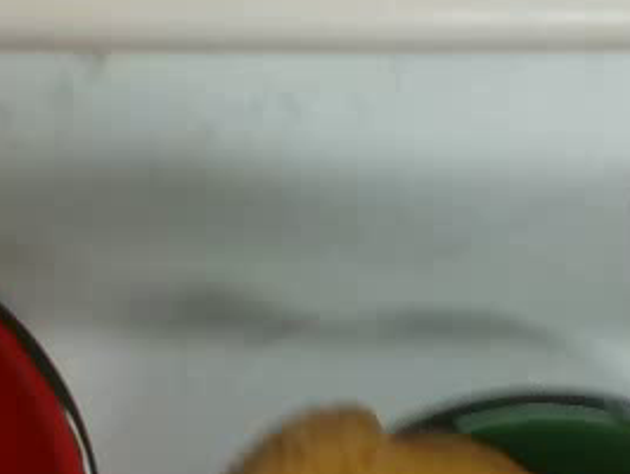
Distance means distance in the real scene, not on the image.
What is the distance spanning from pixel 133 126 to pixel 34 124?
0.098ft

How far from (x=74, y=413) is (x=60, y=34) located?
0.103m

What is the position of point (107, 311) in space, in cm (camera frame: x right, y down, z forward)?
(-6.0, 2.2, 41.1)

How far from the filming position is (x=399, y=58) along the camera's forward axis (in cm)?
43.8

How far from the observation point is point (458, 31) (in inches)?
11.89

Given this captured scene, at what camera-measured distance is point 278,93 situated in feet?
1.419

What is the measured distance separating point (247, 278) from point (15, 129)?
0.083m

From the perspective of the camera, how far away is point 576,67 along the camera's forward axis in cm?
44.0

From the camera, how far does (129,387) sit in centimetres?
40.6

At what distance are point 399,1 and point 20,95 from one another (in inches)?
6.54

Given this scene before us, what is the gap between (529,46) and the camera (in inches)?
12.03

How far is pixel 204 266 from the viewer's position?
41.6 cm

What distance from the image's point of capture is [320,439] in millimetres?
320

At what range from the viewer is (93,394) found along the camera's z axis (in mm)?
404

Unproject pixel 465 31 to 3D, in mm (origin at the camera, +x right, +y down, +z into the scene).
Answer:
(31, -42, 302)

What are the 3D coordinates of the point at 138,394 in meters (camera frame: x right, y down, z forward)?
(-0.050, 0.045, 0.405)
